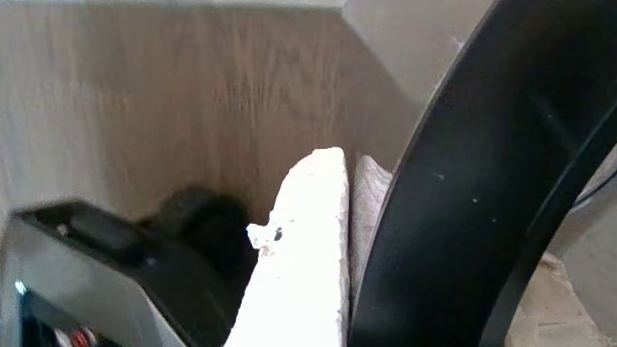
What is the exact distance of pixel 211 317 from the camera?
1.863 ft

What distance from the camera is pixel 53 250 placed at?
2.057 ft

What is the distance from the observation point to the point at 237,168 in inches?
30.53

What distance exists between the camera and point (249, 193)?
77.2cm

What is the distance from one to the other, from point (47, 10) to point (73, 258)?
537 mm

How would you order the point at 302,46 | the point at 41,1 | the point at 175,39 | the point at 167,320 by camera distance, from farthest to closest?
the point at 41,1 > the point at 175,39 > the point at 302,46 > the point at 167,320

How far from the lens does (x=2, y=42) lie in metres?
1.057

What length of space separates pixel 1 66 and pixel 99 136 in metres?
0.288

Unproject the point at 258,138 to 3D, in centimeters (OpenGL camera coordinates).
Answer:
(-6.7, 4.5, -74.2)

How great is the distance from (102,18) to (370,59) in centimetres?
47.9

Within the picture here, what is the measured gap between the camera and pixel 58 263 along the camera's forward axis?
0.624 m

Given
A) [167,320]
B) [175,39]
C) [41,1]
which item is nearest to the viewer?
[167,320]

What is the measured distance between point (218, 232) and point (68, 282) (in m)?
0.197

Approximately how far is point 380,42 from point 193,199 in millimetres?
345

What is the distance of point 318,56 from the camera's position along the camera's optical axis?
2.157ft

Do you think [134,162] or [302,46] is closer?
[302,46]

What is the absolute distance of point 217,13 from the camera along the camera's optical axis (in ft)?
2.415

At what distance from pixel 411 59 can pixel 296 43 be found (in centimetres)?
15.8

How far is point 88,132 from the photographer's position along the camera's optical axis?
97.2 cm

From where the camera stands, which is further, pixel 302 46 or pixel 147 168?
pixel 147 168

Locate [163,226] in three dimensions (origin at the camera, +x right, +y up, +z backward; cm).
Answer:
(-18.4, -6.9, -70.5)

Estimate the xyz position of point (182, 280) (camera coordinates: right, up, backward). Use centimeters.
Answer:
(-13.4, -11.5, -58.4)

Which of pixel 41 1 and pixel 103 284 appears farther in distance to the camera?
pixel 41 1
